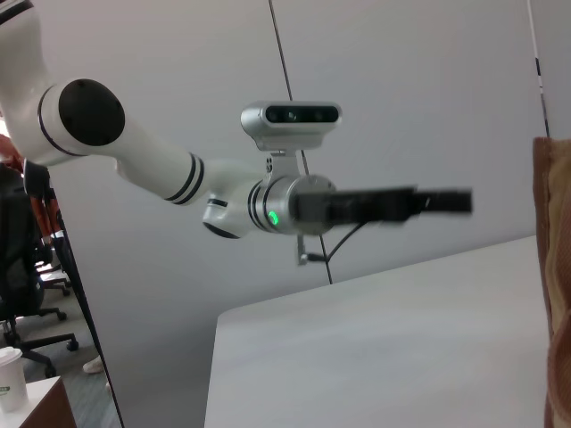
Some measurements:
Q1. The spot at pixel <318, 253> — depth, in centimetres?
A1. 87.9 centimeters

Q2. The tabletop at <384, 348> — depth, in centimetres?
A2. 59.5 centimeters

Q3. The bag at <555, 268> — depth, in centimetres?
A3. 32.7 centimeters

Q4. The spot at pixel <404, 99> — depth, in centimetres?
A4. 86.5 centimeters

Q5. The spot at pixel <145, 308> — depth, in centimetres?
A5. 86.6 centimeters

